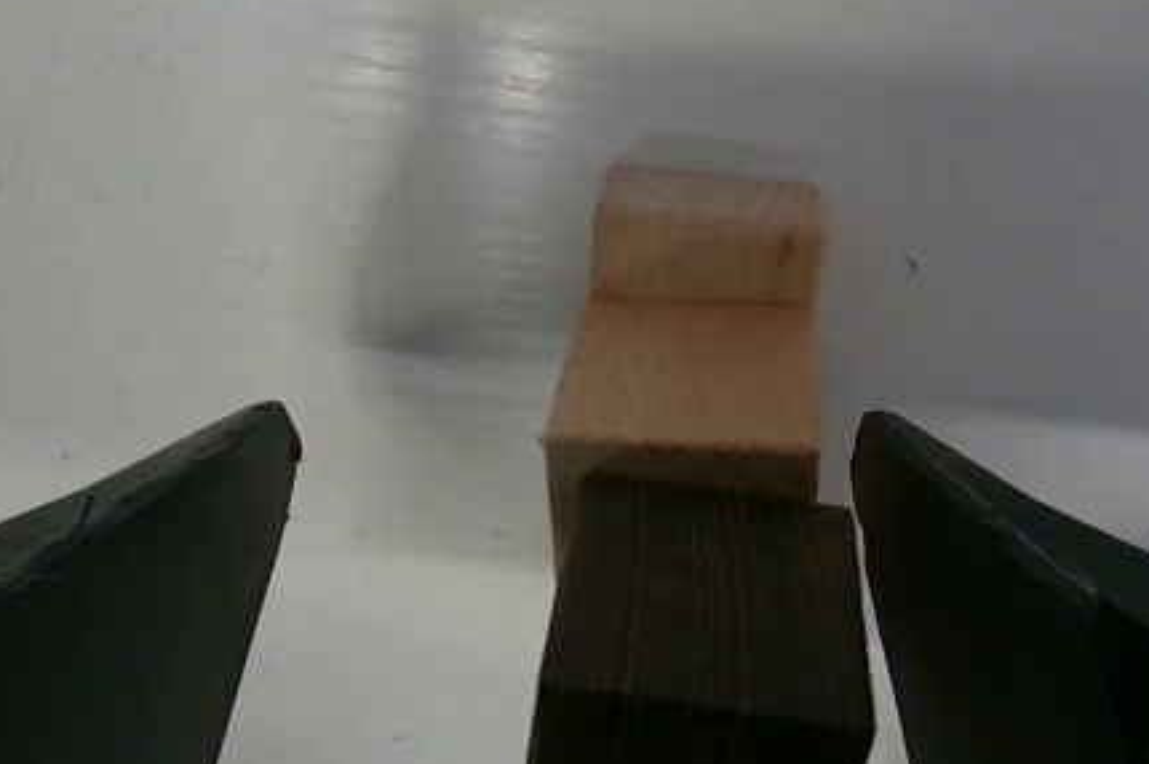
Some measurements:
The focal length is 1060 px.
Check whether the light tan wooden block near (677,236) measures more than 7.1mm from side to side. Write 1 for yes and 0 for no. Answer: 1
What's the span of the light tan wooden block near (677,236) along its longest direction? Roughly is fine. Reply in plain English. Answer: Maybe 30mm.
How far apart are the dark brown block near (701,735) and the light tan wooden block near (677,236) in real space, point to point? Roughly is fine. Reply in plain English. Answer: Estimated: 64mm.
